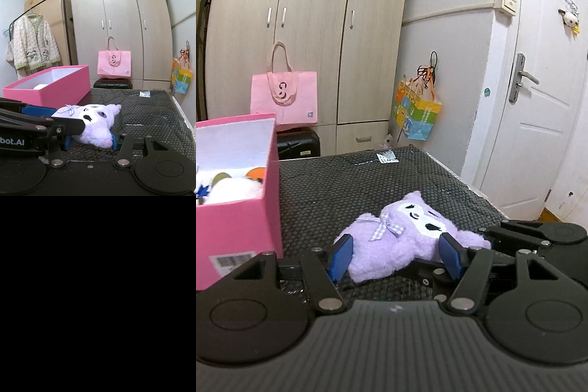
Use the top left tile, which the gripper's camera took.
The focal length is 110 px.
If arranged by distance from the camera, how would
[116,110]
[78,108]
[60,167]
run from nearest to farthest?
1. [60,167]
2. [78,108]
3. [116,110]

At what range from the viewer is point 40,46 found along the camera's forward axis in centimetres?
101.3

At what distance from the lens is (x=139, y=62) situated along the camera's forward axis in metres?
1.067

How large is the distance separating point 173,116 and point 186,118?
58 mm

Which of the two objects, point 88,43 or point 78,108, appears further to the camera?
point 88,43

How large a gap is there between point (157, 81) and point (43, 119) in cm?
125.9

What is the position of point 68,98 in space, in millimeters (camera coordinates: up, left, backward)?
(1, 86, -327)

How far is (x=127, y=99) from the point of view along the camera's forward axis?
1.280 feet

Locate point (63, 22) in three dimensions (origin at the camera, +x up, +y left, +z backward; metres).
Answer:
(0.939, 0.401, -1.113)

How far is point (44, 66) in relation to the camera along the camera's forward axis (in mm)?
1119

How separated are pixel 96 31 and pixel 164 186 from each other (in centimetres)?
122.3

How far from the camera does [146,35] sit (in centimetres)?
93.5

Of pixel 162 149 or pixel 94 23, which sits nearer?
pixel 162 149

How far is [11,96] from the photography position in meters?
0.256

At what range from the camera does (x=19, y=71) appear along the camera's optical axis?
89.0 centimetres

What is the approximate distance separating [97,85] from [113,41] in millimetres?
482

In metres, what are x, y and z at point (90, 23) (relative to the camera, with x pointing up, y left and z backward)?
(0.775, 0.060, -0.987)

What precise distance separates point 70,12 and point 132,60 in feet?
3.422

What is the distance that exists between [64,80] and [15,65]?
2.923ft

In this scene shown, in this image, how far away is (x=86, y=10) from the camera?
92.6 centimetres

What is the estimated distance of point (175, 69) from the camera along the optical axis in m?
0.760

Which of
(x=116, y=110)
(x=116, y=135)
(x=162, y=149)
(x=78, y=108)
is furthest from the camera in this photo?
(x=116, y=110)
